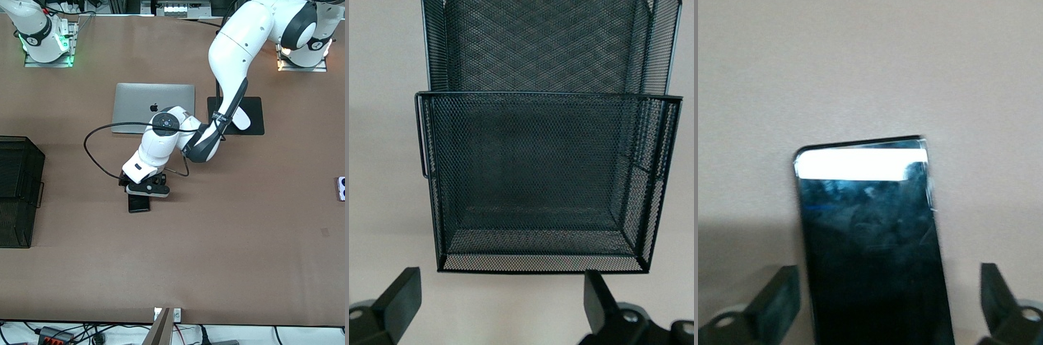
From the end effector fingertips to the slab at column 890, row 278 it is 1.1cm.
